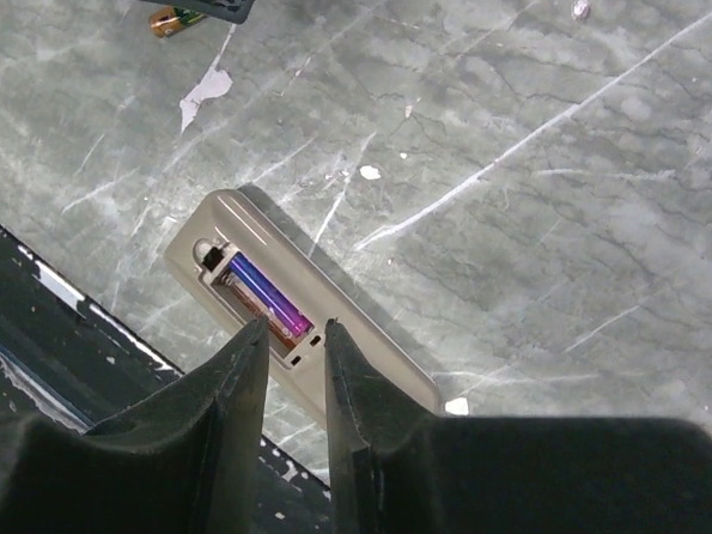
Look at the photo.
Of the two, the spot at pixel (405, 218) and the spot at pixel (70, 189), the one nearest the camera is the spot at pixel (405, 218).
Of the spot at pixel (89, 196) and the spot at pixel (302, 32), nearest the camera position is the spot at pixel (302, 32).
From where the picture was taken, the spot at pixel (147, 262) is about 24.9cm away.
